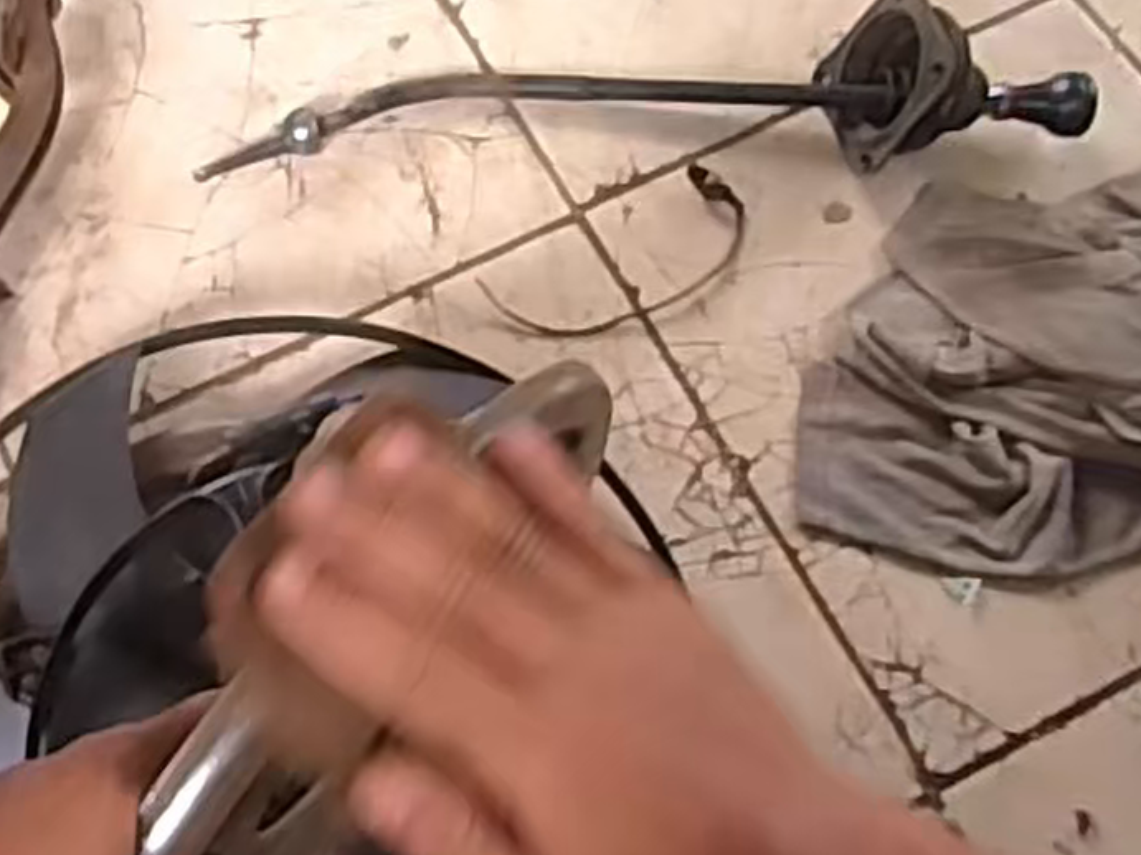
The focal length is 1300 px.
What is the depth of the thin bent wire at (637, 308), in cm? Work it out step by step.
Opposite edges: (518, 337), (746, 199)
True size ≈ 18.1 cm
Apparent size = √((746 − 518)² + (337 − 199)²) = 267 px
Depth = focal length × true size ÷ apparent size = 1300 × 18.1 ÷ 267 = 88.1 cm
